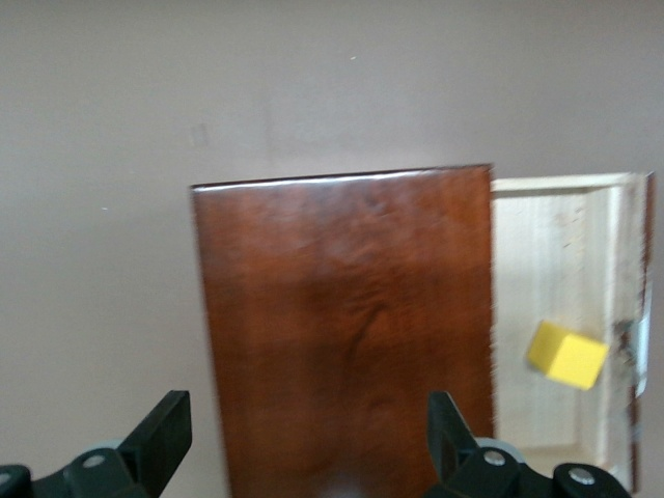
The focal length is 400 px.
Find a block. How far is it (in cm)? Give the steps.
Position in the image: (571, 358)
Endpoints: (556, 380), (576, 332)
Span in pixels = sqrt((576 - 556)^2 + (380 - 332)^2) = 52 px
Physical span ≈ 5.3 cm
Distance from the camera = focal length * physical span / span in pixels = 400 * 5.3 / 52 = 40.8 cm
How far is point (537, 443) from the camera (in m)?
0.466
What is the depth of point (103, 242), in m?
0.560
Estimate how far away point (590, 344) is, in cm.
40.2
